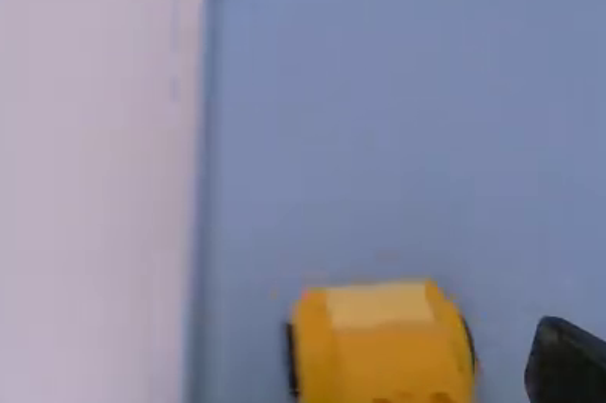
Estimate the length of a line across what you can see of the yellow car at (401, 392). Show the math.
Real span ≈ 5.5 cm
Opposite edges: (297, 401), (473, 387)
Span in pixels = √((473 − 297)² + (401 − 387)²) = 177 px
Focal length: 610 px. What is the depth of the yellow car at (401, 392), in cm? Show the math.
Distance = focal length × real span / span in pixels = 610 × 5.5 / 177 = 19.0 cm
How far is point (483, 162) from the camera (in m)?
0.257
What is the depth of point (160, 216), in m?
0.261
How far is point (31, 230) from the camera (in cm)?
26.2
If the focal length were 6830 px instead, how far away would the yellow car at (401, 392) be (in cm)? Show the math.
Distance = focal length × real span / span in pixels = 6830 × 5.5 / 177 = 212.2 cm
